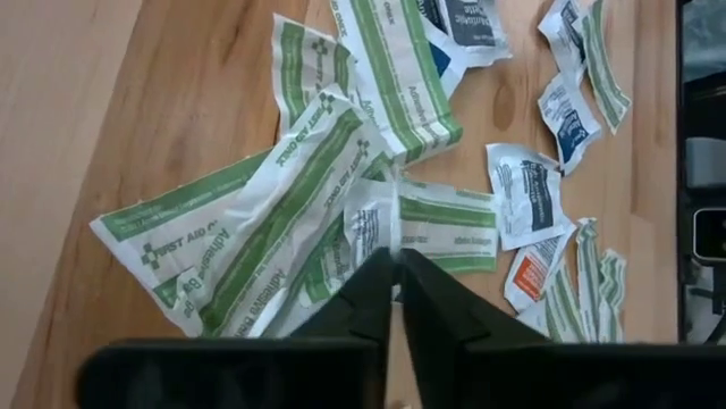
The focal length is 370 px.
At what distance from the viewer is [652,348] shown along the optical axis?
36 millimetres

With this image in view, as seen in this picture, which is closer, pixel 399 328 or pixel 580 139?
pixel 399 328

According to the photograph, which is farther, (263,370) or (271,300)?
(271,300)

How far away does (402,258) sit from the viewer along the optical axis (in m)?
0.102

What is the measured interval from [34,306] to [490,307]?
0.097 meters

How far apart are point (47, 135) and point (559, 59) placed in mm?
242

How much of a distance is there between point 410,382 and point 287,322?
0.058 metres

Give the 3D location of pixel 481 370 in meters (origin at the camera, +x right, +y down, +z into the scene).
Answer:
(0.017, 0.023, 0.052)

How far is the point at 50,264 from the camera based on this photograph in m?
0.081

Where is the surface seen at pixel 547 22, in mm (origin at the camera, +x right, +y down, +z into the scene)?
(105, -107, 210)

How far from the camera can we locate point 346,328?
0.061m

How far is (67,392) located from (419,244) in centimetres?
10.9

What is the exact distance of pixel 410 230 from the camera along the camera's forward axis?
0.138 metres

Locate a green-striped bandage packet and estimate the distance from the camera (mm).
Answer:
(414, 222), 141 mm

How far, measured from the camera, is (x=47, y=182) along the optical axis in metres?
0.082

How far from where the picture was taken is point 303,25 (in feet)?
0.398

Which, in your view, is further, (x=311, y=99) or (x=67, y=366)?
(x=311, y=99)

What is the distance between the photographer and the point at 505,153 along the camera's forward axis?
0.180m
